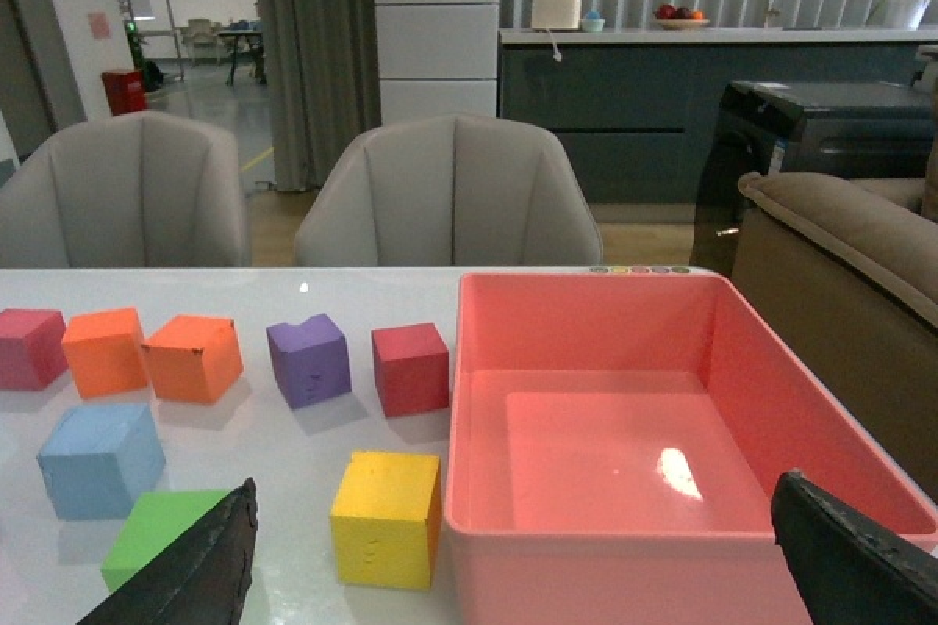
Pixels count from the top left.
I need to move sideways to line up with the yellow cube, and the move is 4 cm left.
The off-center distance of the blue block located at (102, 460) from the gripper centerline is 24 cm left.
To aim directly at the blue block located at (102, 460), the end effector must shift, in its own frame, down.
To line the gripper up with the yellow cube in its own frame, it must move 20 cm down.
